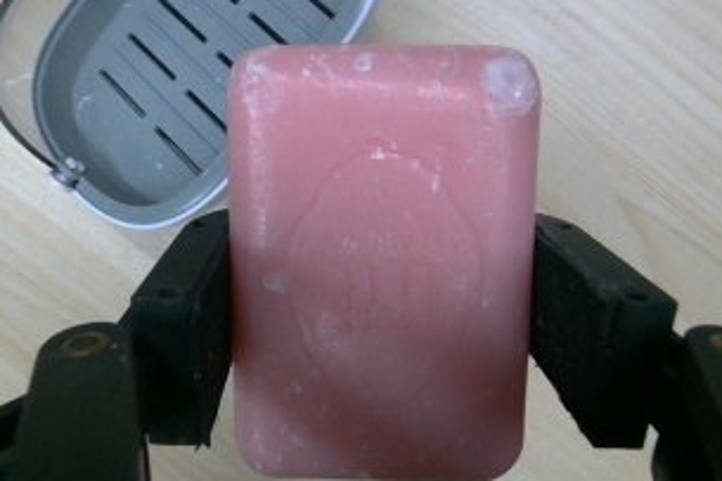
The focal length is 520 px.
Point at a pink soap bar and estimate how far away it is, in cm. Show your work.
Location: (384, 133)
Edges: (233, 264), (531, 264)
Apparent size = 531 - 233 = 298 px
Actual size: about 4.9 cm
Depth = focal length * actual size / apparent size = 520 * 4.9 / 298 = 8.6 cm
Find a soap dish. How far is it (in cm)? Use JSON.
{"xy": [133, 10], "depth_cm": 18.0}
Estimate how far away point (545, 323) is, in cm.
8.5
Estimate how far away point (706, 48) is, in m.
0.198
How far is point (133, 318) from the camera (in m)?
0.070
